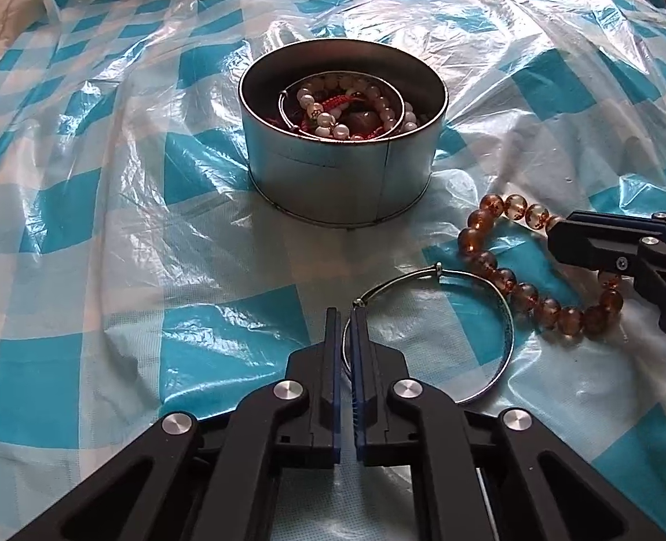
Between point [593, 282] and point [331, 63], the one that lies farther from the camera is point [331, 63].
Straight-line distance, point [463, 214] to point [367, 505]: 129 mm.
The segment joining point [331, 63] and point [154, 271] has a length of 144 mm.
Straight-line distance, point [233, 427] to point [593, 282]: 150 mm.
